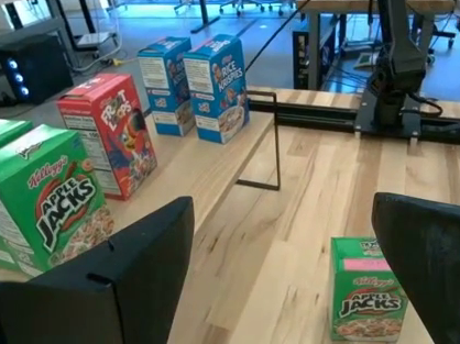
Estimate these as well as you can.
### Placing a thin print of this photo face up on a lightbox and looking down, which side would the green cereal box seen at (33, 185) appear on: right or left?
1) left 2) right
1

### Suppose a robot must pull the red box seen at (99, 107), not push it, so it lines up with the image centre. Which side of the red box seen at (99, 107) should the gripper hold, right or left?
1) right 2) left
1

### To reach the red box seen at (99, 107) from the image centre, should the gripper move towards or away from the image's left edge?
1) away from 2) towards
2

